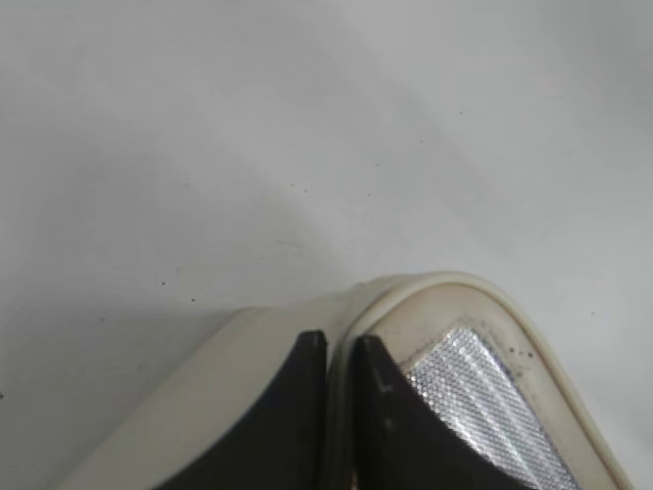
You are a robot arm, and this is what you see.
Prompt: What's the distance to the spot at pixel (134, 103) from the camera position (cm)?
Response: 17.9 cm

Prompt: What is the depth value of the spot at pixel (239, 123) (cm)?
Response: 19.3 cm

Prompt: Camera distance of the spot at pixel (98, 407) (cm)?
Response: 16.8 cm

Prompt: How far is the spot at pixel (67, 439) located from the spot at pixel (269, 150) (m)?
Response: 0.121 m

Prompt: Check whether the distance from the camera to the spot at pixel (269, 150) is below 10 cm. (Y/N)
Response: N

